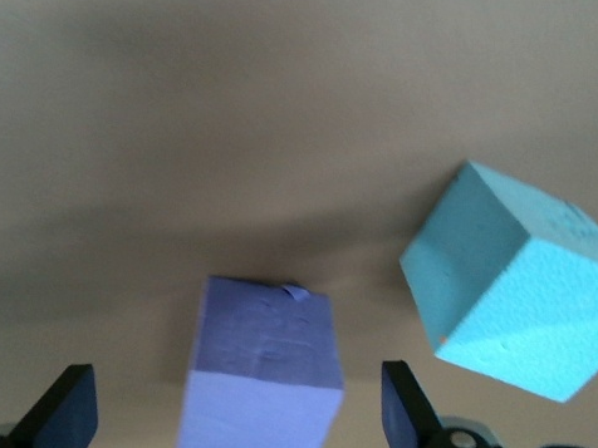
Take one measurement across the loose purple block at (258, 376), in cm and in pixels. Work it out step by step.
Actual size ≈ 6.1 cm
Endpoints: (190, 365), (344, 390)
Size in the image = √((344 − 190)² + (390 − 365)²) = 156 px
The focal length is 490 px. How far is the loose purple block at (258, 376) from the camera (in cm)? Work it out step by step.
Depth = focal length × actual size ÷ size in the image = 490 × 6.1 ÷ 156 = 19.2 cm
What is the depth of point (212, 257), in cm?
23.2
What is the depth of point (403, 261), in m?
0.225
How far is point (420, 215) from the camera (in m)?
0.218
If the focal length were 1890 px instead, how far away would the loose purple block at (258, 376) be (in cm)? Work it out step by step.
Depth = focal length × actual size ÷ size in the image = 1890 × 6.1 ÷ 156 = 73.9 cm
